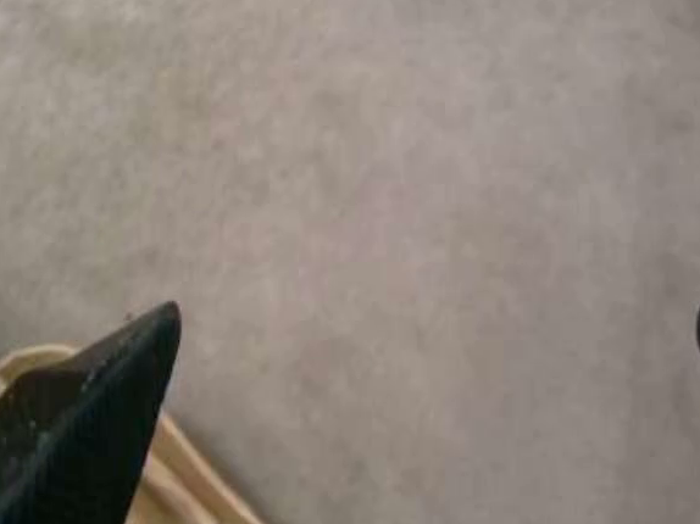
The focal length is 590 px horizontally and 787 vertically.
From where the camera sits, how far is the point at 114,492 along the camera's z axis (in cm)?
9.4

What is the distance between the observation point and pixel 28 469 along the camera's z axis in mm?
76

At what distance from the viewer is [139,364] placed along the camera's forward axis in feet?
0.338

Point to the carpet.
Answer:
(435, 177)

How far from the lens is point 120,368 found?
0.097 meters

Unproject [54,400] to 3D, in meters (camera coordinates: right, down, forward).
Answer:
(-0.042, 0.015, 0.087)

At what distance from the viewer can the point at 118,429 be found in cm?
9.6

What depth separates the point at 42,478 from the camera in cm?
7.7

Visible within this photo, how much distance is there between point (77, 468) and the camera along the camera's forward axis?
0.278 feet

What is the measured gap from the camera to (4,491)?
0.238 ft
